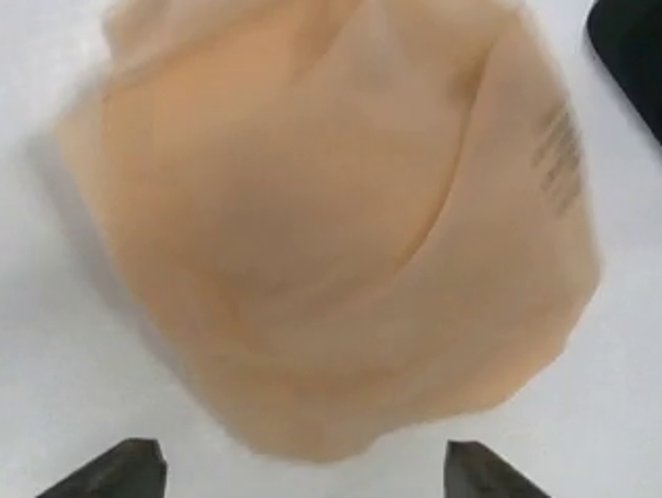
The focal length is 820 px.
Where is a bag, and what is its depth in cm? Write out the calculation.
Position in the image: (323, 155)
Endpoints: (104, 236), (536, 35)
Size in the image = √((536 − 104)² + (236 − 35)²) = 476 px
Actual size ≈ 14.2 cm
Depth = focal length × actual size / size in the image = 820 × 14.2 / 476 = 24.5 cm
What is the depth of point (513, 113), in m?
0.242
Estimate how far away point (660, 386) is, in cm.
35.1
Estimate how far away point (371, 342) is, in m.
0.242
